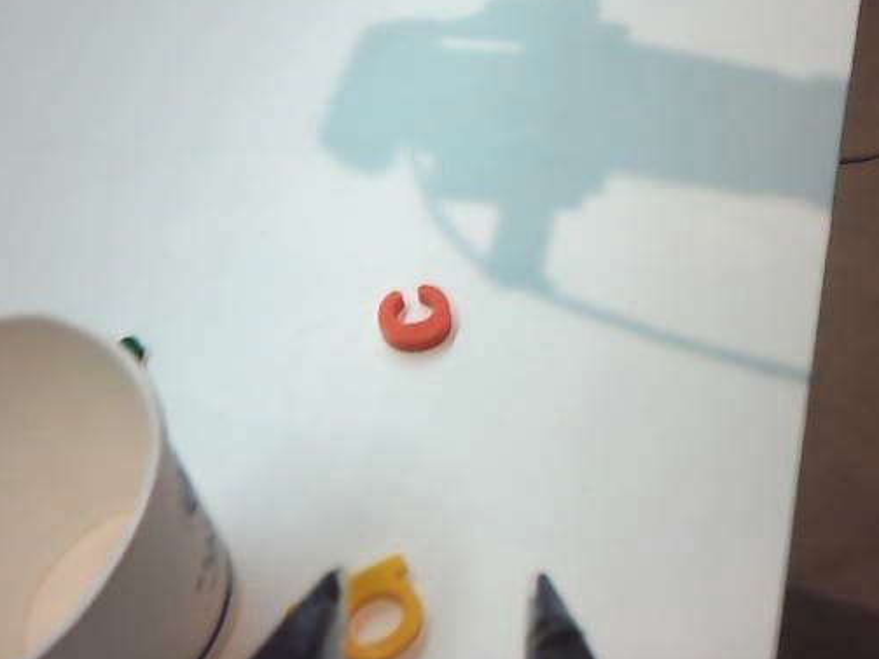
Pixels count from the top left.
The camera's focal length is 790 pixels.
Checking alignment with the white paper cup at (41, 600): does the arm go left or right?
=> left
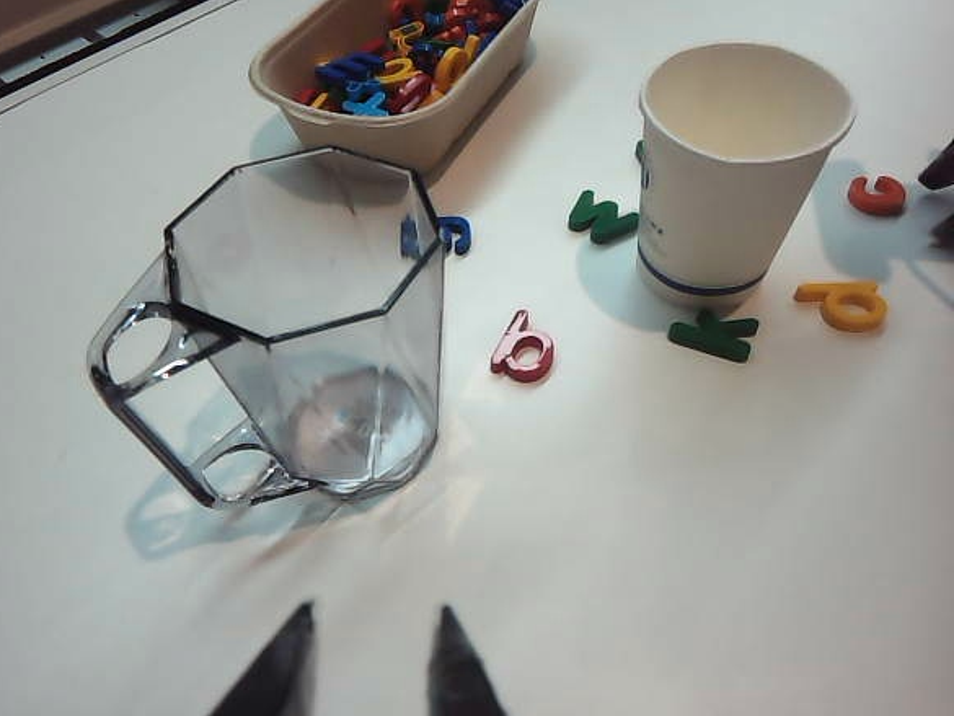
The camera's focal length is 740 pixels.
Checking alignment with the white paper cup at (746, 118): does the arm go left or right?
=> right
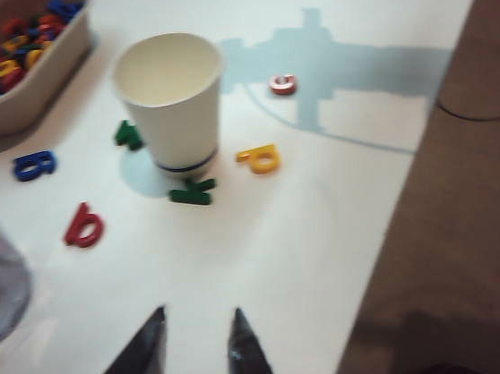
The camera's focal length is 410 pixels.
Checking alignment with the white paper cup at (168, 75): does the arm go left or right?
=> left
